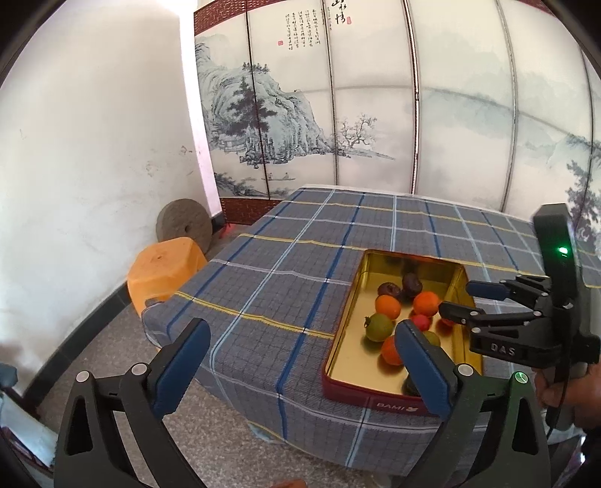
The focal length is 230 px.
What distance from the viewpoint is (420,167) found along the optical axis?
0.911 meters

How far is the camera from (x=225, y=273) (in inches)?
16.65

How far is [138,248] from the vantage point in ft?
4.189

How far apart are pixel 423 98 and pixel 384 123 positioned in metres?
0.244

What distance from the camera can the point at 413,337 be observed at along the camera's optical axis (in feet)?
0.300

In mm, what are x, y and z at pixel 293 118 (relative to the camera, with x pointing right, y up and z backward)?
(-50, 808, -1205)

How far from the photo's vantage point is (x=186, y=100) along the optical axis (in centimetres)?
131.0

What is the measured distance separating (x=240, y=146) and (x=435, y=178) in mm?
1247

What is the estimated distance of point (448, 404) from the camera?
0.054 metres

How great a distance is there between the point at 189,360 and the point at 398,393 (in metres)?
0.232

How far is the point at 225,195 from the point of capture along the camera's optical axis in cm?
175.5

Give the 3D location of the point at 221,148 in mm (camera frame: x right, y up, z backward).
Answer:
(-593, 782, -1509)

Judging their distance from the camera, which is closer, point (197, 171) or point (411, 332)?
point (411, 332)

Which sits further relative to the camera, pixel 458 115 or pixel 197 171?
pixel 197 171

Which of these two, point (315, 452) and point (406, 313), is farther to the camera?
point (406, 313)

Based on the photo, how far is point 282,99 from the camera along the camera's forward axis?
3.781ft

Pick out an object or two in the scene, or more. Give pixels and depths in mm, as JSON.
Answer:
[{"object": "orange stool", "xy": [165, 270], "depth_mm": 720}, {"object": "painted folding screen", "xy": [376, 113], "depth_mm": 929}, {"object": "plaid-covered table", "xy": [293, 255], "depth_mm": 455}, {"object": "round millstone", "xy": [183, 225], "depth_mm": 1495}]

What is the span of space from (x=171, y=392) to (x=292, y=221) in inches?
21.10
